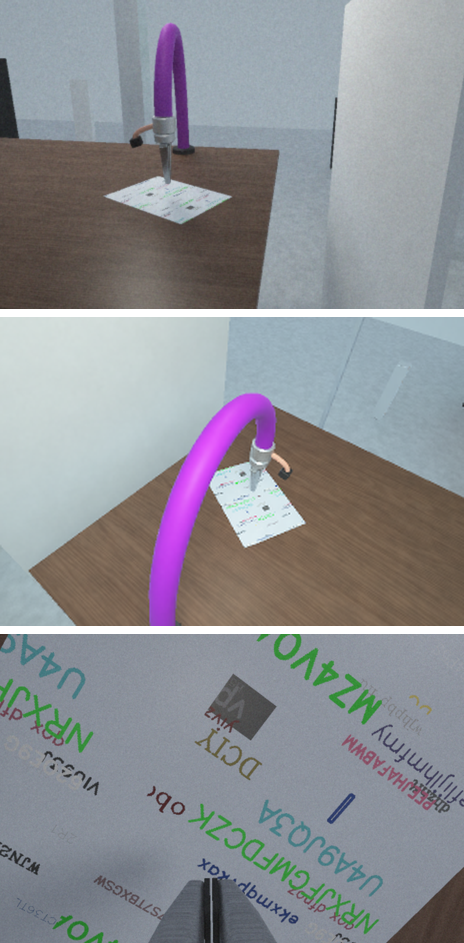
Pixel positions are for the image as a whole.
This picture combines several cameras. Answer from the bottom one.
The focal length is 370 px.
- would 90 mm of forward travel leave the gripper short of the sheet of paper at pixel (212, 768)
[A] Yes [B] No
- B
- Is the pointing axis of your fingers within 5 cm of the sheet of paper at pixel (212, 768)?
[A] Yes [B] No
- A
